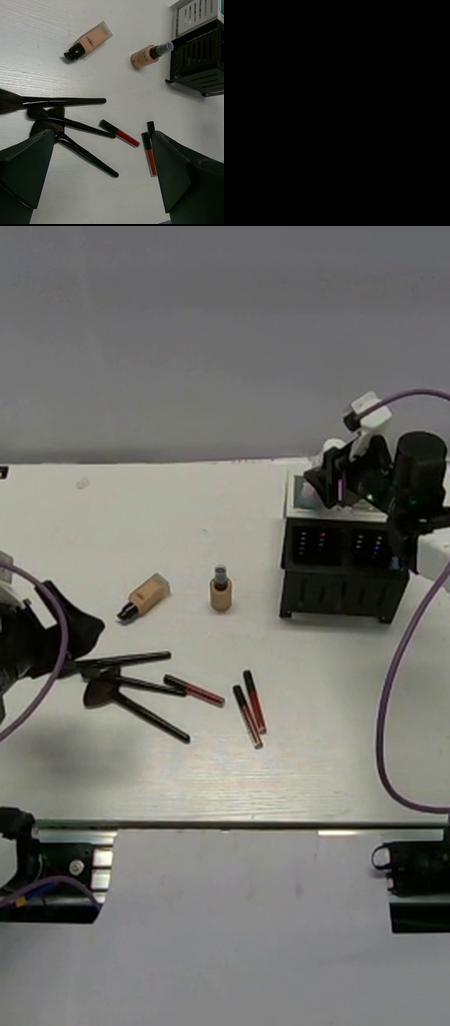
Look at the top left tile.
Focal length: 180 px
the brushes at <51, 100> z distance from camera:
0.30 m
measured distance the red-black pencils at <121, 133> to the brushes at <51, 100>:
0.15 m
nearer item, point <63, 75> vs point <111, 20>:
point <63, 75>
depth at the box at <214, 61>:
0.37 m
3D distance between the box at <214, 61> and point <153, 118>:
0.17 m
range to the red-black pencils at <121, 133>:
0.37 m
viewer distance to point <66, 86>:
0.32 m
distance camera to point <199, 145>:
0.53 m
